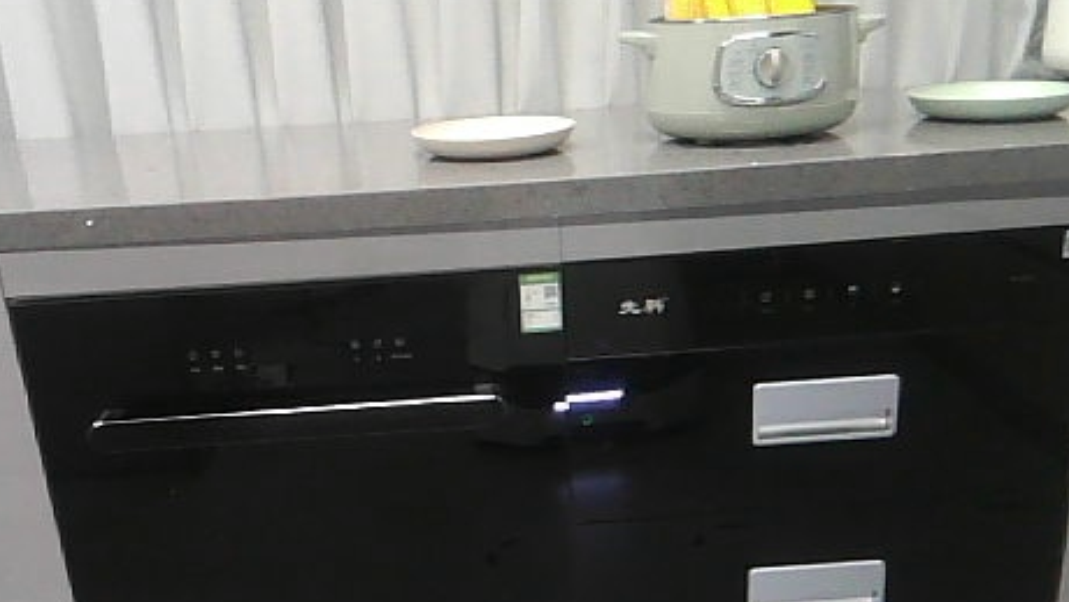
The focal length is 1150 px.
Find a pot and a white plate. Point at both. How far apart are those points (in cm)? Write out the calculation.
Pot: at (765, 75), depth ~ 123.5 cm
White plate: at (524, 140), depth ~ 129.9 cm
Offset in the image plane ~ 26.1 cm
Depth offset = 129.9 - 123.5 = 6.4 cm
Straight-line distance = sqrt(offset in the image plane**2 + depth offset**2) = sqrt(26.1**2 + 6.4**2) = 26.9 cm
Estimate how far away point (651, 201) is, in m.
1.193
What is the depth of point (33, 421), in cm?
125.8
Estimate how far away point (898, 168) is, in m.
1.186
